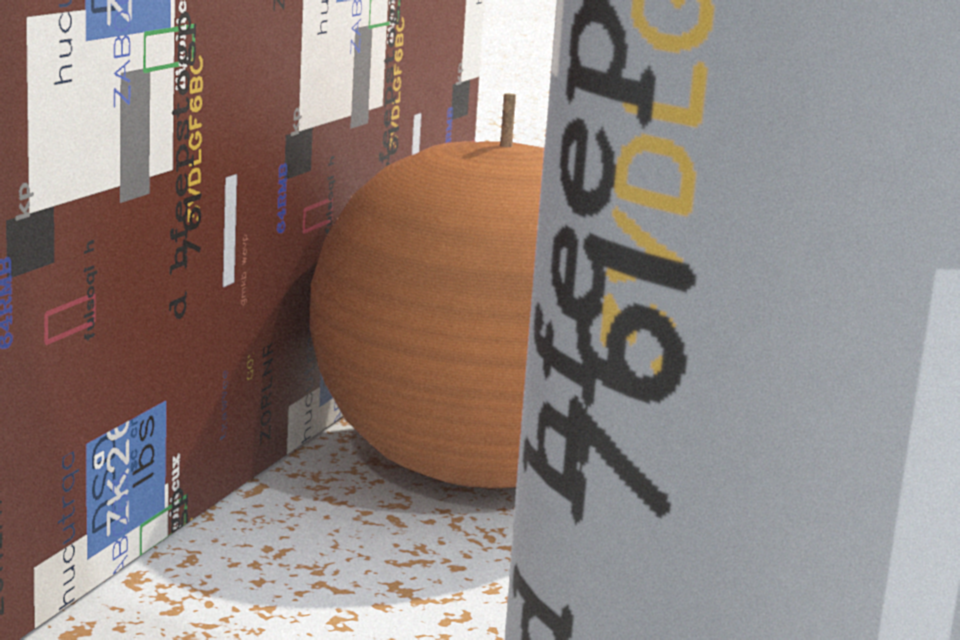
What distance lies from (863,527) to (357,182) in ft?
0.697

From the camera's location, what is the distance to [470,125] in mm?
393

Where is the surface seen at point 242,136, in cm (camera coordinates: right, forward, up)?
(-4.3, 28.6, 3.3)

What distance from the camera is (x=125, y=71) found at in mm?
247

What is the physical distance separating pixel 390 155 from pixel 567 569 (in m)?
0.207

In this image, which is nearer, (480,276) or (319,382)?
(480,276)

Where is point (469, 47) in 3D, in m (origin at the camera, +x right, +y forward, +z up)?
(-0.003, 0.384, 0.065)

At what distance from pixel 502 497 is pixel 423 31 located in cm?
10.9

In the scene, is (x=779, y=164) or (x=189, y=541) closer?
(x=779, y=164)

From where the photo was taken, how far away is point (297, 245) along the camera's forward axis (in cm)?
31.4

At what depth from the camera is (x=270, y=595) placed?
268 millimetres

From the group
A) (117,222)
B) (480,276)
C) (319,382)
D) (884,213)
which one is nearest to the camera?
(884,213)

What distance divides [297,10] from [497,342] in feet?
0.241

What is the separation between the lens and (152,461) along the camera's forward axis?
0.275m

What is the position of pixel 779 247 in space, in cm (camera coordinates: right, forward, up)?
(2.5, 13.2, 0.6)

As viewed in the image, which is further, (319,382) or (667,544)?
(319,382)

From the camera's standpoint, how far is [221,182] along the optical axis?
0.282 m

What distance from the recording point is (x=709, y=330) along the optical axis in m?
0.137

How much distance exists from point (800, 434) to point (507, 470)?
6.49 inches

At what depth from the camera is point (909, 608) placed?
0.139m

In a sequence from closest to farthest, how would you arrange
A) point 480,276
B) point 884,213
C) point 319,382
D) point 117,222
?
point 884,213 → point 117,222 → point 480,276 → point 319,382

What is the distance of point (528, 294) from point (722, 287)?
14.8 centimetres

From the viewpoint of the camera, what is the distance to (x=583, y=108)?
144mm
